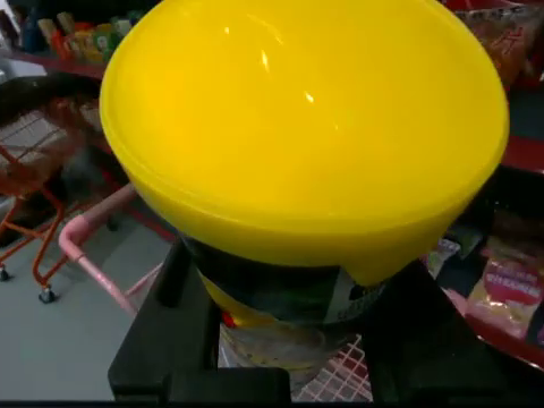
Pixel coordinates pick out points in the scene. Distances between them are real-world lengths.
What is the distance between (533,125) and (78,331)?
1.78m

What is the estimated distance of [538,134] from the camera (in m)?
0.51

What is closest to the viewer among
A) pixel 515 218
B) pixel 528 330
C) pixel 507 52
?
pixel 507 52

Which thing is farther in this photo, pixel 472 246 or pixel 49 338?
pixel 49 338

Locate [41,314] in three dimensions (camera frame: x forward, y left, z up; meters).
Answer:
(1.725, 1.124, -0.540)

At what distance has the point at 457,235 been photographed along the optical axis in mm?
912

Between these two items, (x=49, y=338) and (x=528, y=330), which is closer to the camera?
(x=528, y=330)

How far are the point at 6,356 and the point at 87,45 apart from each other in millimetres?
1454

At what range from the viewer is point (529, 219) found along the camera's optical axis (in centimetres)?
88.0

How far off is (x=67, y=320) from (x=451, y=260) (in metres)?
1.64

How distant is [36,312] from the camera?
173.8 centimetres

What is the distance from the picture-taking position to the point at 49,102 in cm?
167.9

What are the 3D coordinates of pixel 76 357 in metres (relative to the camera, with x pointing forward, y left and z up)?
(1.511, 0.832, -0.655)

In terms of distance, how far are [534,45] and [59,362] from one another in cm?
186.7

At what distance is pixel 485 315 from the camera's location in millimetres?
750

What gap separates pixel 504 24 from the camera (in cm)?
59.7

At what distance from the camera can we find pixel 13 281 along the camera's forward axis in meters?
1.92
